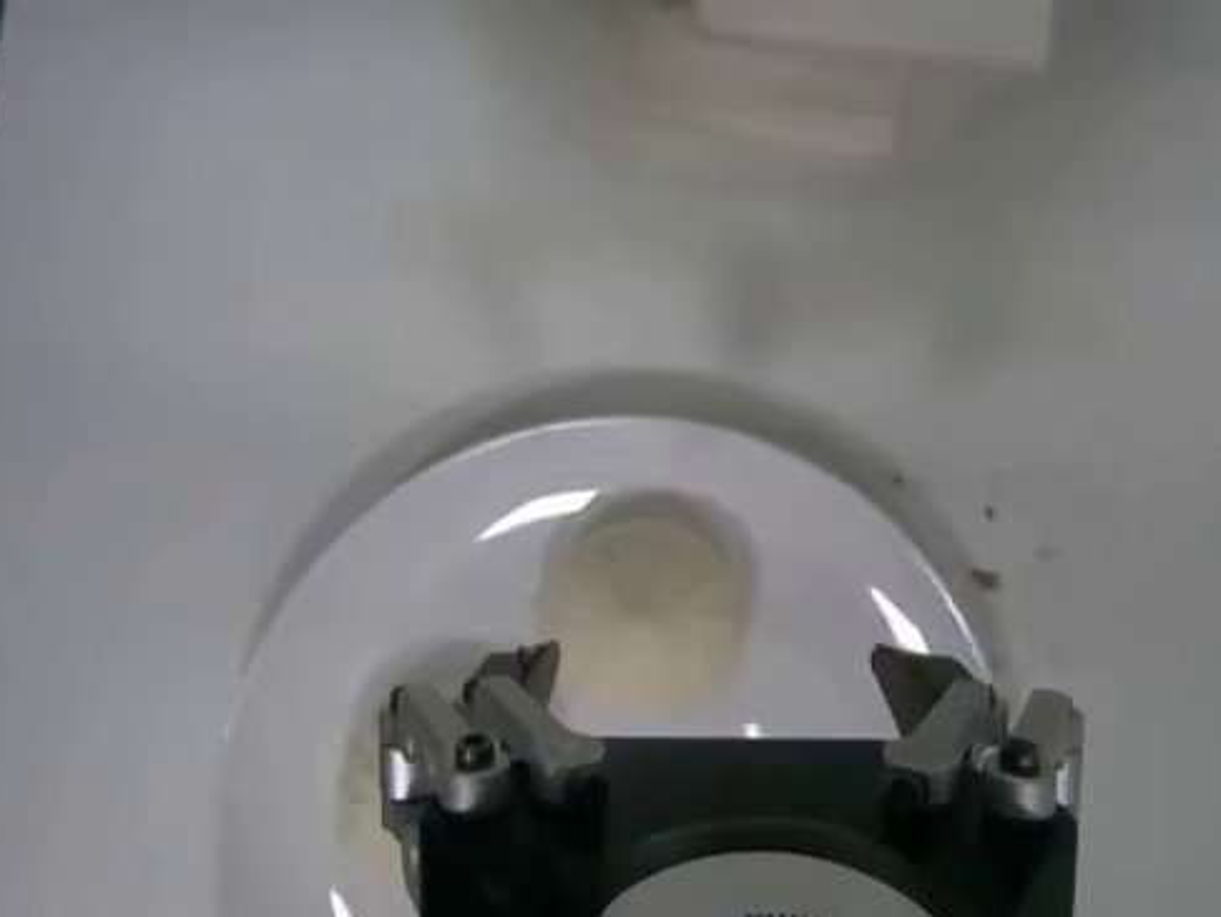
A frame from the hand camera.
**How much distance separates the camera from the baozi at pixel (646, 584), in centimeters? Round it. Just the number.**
35

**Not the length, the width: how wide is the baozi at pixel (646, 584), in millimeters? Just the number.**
87

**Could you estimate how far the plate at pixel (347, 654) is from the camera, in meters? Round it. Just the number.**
0.33

